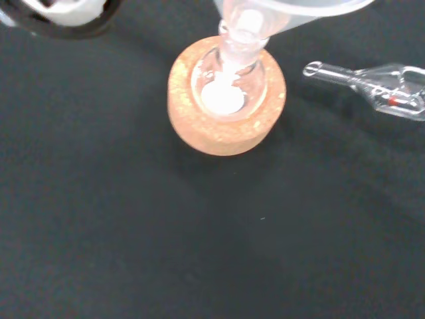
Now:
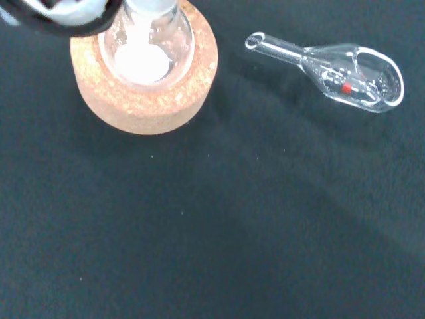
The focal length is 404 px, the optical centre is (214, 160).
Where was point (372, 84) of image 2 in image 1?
[416, 95]
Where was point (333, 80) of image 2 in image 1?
[381, 96]
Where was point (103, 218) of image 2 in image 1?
[202, 225]
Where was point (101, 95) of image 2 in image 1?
[197, 128]
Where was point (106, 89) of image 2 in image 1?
[200, 123]
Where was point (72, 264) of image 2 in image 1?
[182, 263]
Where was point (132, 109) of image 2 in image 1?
[221, 138]
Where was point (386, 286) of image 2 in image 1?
out of view
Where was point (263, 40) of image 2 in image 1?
[319, 68]
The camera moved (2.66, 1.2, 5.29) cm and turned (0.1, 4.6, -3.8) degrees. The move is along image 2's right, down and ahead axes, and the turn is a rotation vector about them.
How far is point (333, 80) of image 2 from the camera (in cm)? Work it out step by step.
Match in image 1: (381, 96)
Lens distortion: small
Corrected for the turn = (381, 96) rotated by (-0.1, -4.6, 3.8) degrees = (348, 108)
Parallax in y = 108 - 80 = 28 px
Pixels from centre = 108 - 160 = -52 px
Depth = (focal length × move down - pixels from centre × move ahead) / parallax = (404 × 1.2 - (-52) × 5.29) / 28 = (484.8 - (-275.08)) / 28 = 759.88 / 28 = 27.1 cm
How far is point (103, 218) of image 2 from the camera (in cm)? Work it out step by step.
Match in image 1: (202, 225)
Lens distortion: small
Corrected for the turn = (202, 225) rotated by (-0.1, -4.6, 3.8) degrees = (165, 224)
Parallax in x = 165 - 103 = 62 px
Pixels from centre = 165 - 214 = -49 px
Depth = (focal length × move right - pixels from centre × move ahead) / parallax = (404 × 2.66 - (-49) × 5.29) / 62 = (1074.64 - (-259.21)) / 62 = 1333.85 / 62 = 21.5 cm
